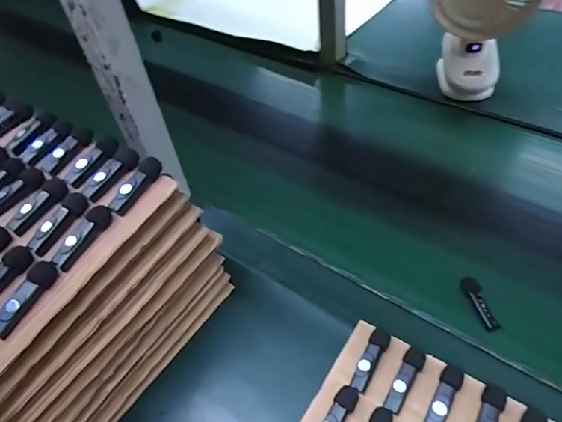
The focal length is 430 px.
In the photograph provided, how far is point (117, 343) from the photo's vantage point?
0.404 metres

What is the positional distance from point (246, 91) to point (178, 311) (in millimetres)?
806

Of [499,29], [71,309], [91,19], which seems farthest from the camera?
[499,29]

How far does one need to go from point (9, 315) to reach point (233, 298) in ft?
0.819

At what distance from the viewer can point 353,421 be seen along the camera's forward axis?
380mm

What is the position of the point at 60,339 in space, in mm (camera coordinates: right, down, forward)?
(-185, 108, 359)

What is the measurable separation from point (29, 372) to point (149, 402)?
0.152 m

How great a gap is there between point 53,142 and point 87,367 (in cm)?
23.8

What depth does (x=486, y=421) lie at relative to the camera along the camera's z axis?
358mm

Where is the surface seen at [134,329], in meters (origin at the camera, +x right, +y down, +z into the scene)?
(-0.142, 0.114, 0.413)

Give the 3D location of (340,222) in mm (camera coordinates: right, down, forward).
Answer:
(100, 20, 724)

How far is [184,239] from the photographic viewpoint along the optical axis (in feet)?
1.432

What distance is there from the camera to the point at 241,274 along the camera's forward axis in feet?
1.774

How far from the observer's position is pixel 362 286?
530mm

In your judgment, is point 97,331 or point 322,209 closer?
point 97,331

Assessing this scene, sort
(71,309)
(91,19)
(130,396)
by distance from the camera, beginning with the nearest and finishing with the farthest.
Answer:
1. (71,309)
2. (91,19)
3. (130,396)

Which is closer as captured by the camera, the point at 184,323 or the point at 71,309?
the point at 71,309

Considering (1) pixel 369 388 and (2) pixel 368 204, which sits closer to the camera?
(1) pixel 369 388

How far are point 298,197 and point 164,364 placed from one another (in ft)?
1.130

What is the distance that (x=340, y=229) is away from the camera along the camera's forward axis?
71.9 cm

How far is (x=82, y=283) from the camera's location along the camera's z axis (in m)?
0.362

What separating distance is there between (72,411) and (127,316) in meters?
0.094

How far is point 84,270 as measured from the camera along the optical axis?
366 mm
